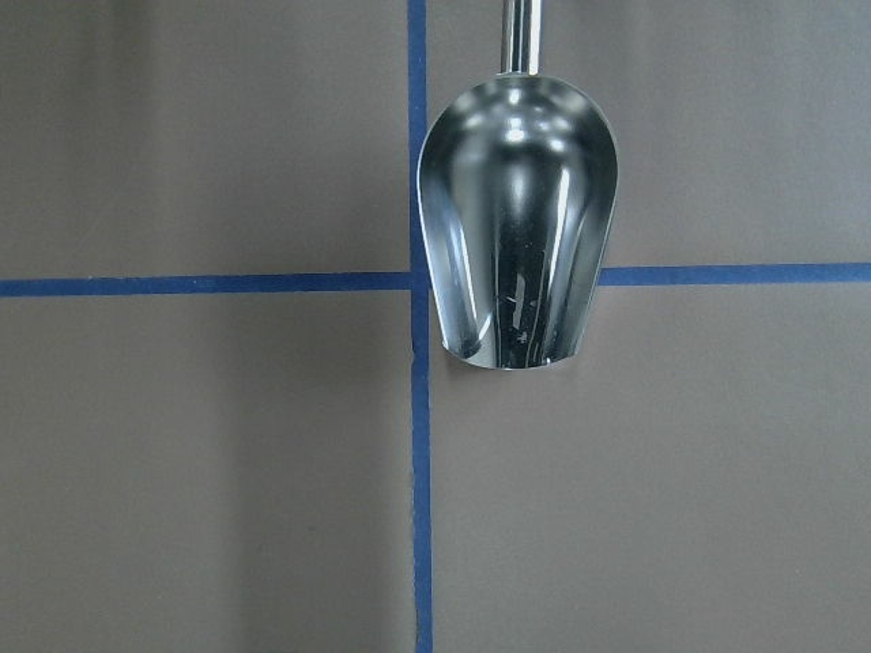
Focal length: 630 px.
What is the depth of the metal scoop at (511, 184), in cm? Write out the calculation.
Real span ~ 9.5 cm
Opposite edges: (418, 184), (615, 184)
Span in the image = 615 - 418 = 197 px
Depth = focal length * real span / span in the image = 630 * 9.5 / 197 = 30.4 cm
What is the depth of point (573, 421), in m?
0.345
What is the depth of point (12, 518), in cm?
36.5
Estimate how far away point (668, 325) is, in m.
0.341
